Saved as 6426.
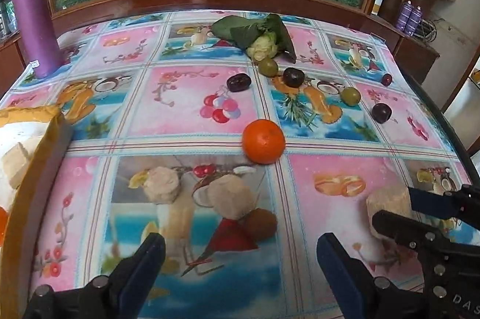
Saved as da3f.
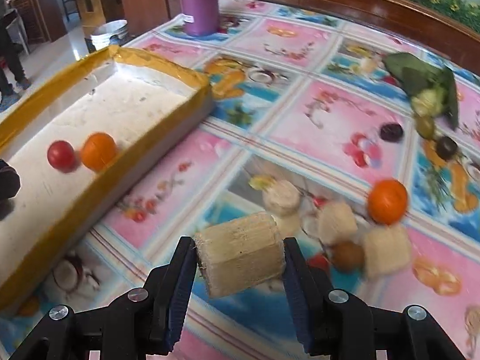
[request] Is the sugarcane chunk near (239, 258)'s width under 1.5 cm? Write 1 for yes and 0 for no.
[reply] 0
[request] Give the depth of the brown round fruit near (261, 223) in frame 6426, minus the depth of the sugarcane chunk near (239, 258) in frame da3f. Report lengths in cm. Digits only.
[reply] 5.5
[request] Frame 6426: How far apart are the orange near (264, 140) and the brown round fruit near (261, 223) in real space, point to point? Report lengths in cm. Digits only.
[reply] 6.0
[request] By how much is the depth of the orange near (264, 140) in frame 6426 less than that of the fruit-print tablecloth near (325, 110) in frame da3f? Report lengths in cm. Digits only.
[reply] 11.2
